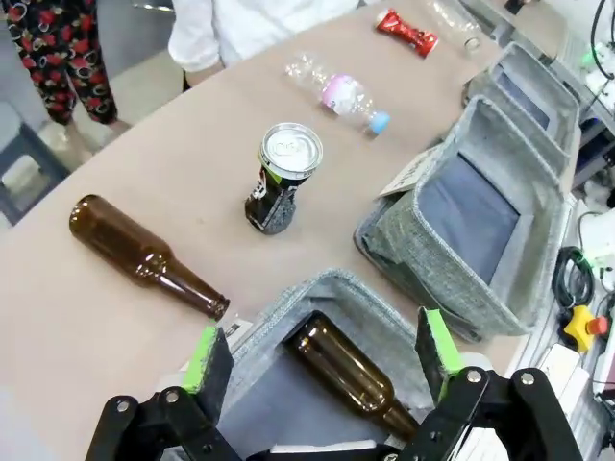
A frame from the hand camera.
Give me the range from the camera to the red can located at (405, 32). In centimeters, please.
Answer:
58.3
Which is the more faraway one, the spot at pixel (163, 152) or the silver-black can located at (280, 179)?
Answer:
spot at pixel (163, 152)
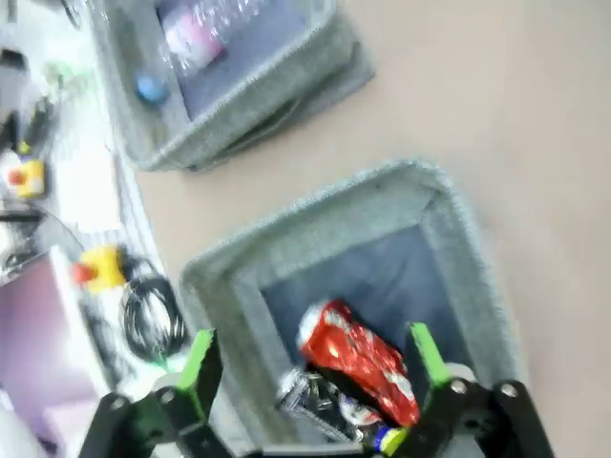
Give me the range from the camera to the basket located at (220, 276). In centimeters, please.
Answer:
30.8
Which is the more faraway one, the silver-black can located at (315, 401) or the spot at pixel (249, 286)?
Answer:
spot at pixel (249, 286)
